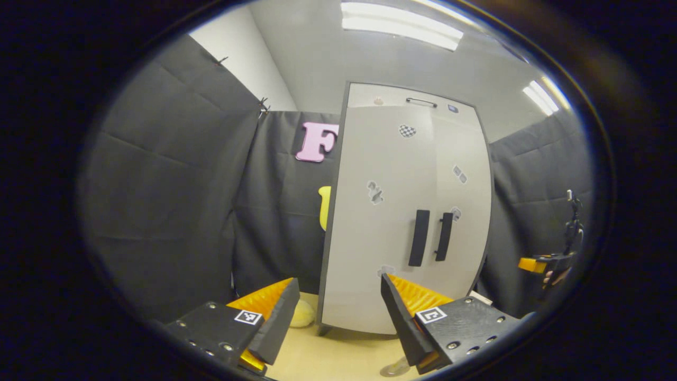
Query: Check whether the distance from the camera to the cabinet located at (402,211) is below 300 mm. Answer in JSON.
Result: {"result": false}
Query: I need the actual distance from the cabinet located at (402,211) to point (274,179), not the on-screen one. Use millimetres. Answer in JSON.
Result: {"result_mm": 832}
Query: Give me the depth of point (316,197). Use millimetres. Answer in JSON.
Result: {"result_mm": 1021}
